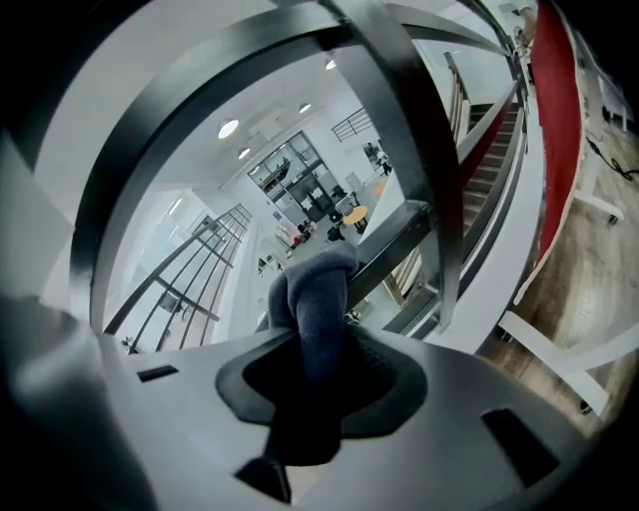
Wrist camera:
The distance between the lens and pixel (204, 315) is 150 cm.
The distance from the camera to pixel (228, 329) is 132 cm.
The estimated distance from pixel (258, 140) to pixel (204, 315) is 694 cm.
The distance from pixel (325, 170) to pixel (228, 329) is 876 cm.
